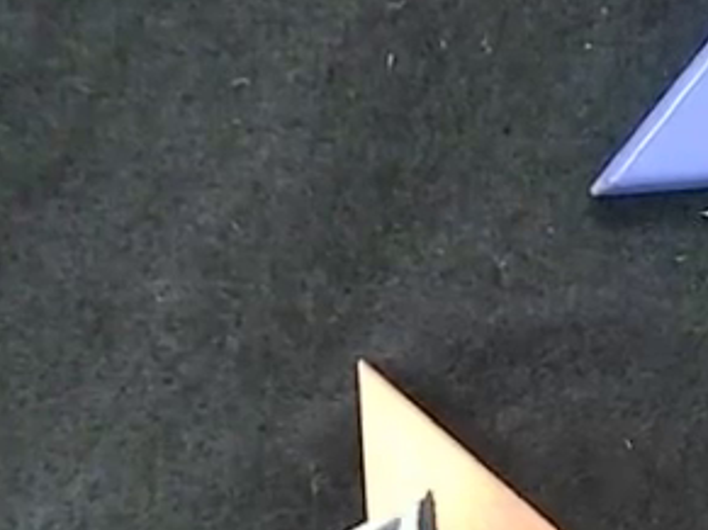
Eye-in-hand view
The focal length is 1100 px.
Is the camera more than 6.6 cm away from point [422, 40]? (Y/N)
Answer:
Y
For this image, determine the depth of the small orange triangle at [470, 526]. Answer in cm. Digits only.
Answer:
14.3
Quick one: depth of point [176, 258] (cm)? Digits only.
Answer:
15.6
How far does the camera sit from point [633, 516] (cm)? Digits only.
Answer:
15.0
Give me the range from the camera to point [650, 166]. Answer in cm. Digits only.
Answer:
14.0
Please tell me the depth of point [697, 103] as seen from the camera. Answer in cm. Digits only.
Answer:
14.1
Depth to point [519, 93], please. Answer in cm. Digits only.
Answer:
15.9
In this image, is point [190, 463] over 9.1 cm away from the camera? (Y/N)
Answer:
Y
